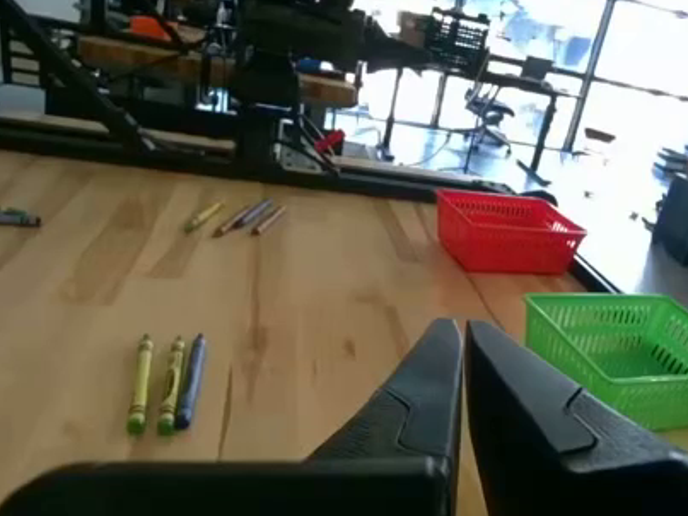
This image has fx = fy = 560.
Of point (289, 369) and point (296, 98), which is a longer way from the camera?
Point (296, 98)
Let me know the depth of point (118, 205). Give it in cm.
60.1 cm
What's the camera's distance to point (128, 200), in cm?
61.5 cm
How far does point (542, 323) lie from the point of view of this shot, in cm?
38.8 cm
